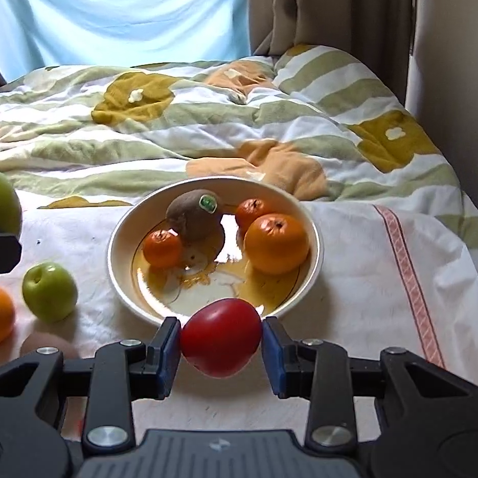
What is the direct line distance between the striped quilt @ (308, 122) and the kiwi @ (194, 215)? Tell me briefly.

Somewhere around 58.3 cm.

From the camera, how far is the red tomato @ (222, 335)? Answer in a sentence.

It's 13.1 cm away.

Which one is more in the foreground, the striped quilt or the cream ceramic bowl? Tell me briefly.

the cream ceramic bowl

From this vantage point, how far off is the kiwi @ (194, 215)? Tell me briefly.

36.2 cm.

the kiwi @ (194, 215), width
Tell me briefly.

Probably around 5.5 cm.

